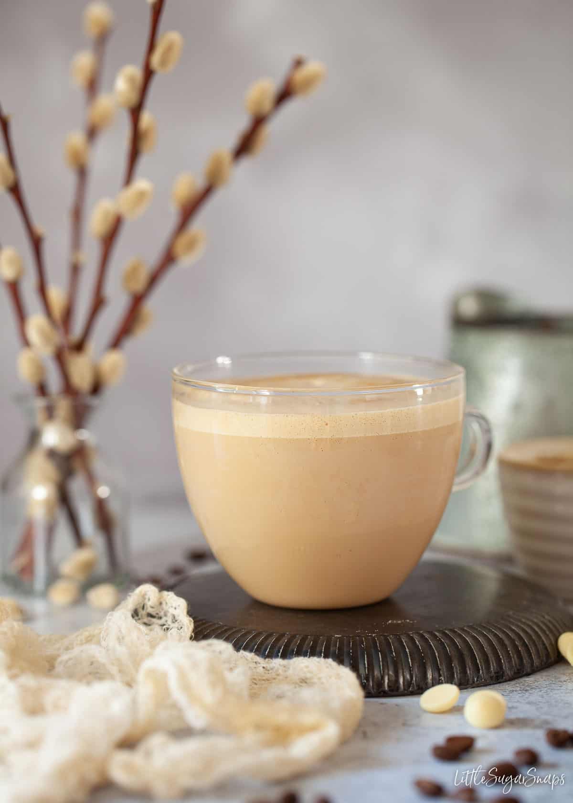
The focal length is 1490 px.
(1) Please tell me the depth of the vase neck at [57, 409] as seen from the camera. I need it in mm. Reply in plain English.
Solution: The range from the camera to the vase neck at [57, 409] is 634mm.
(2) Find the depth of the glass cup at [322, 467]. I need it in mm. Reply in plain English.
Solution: The range from the camera to the glass cup at [322, 467] is 512mm.
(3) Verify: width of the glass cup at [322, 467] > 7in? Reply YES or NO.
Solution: NO
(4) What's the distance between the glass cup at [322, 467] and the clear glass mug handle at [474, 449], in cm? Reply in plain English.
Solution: Between the glass cup at [322, 467] and the clear glass mug handle at [474, 449], the distance is 9.5cm.
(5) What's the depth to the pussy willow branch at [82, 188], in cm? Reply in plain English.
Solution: The pussy willow branch at [82, 188] appears at a camera distance of 66.1cm.
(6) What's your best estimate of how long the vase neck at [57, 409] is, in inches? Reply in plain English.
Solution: The physical length of the vase neck at [57, 409] comes to roughly 1.3in.
